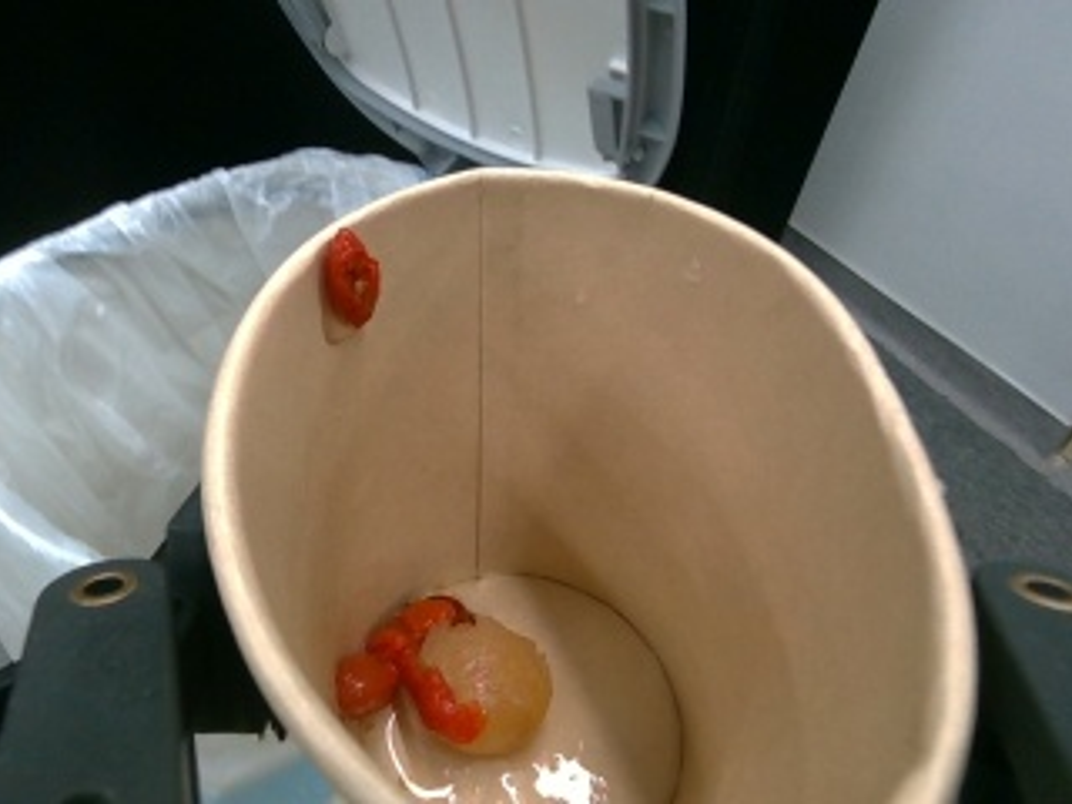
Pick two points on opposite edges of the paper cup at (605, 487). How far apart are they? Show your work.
True size ≈ 6.9 cm
Edge pixels: (206, 487), (936, 487)
Size in the image = 936 − 206 = 730 px
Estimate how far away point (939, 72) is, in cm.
129.4
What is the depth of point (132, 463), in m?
0.334
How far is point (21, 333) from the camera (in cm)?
26.4
